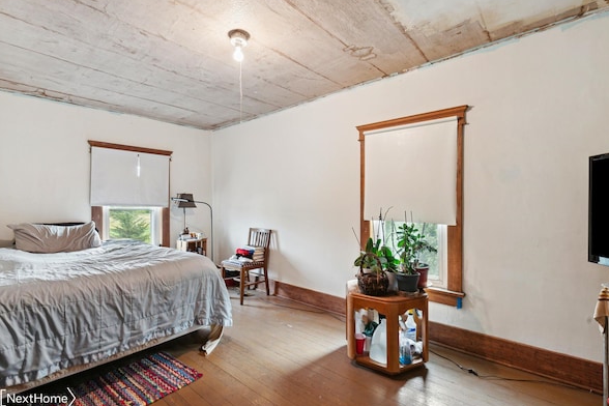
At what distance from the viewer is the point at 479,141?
2.55 m

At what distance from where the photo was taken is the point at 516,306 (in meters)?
2.35

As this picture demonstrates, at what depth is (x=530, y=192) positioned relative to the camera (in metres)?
2.31

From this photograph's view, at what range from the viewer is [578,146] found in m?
2.13

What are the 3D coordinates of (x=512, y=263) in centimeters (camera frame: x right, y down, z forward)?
(164, 48, 238)

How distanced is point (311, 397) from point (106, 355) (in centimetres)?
143

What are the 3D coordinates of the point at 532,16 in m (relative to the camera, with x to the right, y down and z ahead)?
(1.58, -1.29, 2.11)

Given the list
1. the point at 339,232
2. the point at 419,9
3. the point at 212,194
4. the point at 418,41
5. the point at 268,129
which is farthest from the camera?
the point at 212,194

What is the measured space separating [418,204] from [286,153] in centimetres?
194

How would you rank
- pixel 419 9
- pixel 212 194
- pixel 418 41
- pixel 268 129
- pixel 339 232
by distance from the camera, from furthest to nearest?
pixel 212 194 → pixel 268 129 → pixel 339 232 → pixel 418 41 → pixel 419 9

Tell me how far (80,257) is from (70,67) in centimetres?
180

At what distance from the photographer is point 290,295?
4.01 m

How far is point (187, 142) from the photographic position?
16.5 ft

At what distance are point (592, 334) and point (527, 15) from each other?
2.23 metres

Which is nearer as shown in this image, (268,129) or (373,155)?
(373,155)

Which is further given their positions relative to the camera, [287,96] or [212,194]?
[212,194]

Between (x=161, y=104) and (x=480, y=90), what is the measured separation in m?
3.60

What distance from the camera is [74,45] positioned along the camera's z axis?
8.22ft

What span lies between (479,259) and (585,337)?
81 cm

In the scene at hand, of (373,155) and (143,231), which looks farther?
(143,231)

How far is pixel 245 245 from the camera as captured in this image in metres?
4.59

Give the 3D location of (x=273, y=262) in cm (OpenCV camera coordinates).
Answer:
(-43, 84, 425)

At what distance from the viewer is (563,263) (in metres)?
2.16
